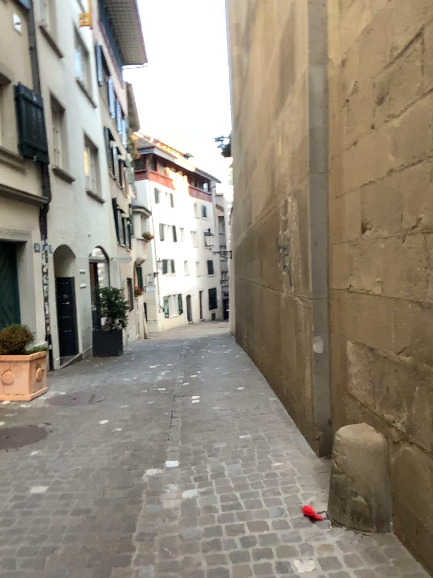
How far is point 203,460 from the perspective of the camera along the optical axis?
3.47 meters

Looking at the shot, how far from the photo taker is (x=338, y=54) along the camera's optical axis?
3.05m

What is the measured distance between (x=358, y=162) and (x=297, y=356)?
6.61 feet

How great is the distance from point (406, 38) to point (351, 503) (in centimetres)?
227

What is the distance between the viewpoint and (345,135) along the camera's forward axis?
2924 millimetres

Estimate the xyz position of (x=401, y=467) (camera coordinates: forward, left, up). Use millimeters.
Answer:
(2229, -871, -865)

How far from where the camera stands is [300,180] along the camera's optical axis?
3.92 m

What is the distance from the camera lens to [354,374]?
2885 mm

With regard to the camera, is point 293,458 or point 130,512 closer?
point 130,512

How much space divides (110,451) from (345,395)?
6.22 ft

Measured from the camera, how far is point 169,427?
14.3 feet

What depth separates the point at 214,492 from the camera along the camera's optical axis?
9.63 ft

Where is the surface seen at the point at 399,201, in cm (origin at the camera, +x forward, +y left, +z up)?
(225, -87, 39)

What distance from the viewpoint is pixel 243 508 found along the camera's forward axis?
2.70 m

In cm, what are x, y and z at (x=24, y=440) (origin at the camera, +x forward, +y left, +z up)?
(411, 165, -136)

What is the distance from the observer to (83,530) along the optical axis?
2533 millimetres

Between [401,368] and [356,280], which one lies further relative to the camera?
[356,280]

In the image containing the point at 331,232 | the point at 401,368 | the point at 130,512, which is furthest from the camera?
the point at 331,232

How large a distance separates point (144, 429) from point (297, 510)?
6.63ft

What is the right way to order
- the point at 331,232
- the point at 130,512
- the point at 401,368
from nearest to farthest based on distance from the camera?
the point at 401,368, the point at 130,512, the point at 331,232

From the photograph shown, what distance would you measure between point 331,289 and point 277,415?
1.79 meters

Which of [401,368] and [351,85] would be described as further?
[351,85]

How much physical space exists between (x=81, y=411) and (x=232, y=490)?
8.33 ft
